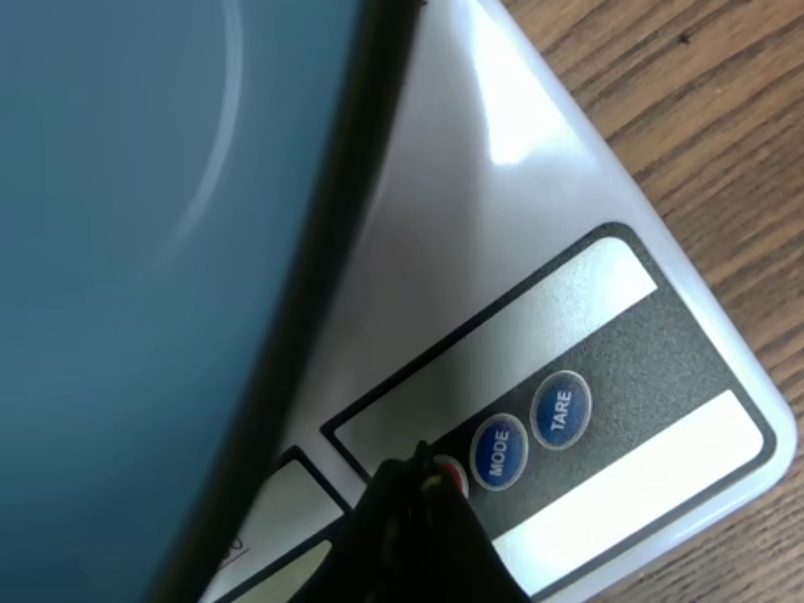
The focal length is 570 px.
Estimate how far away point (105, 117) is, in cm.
10.5
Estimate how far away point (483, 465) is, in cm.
11.0
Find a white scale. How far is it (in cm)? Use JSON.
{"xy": [521, 285], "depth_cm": 10.3}
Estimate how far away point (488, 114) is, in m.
0.098
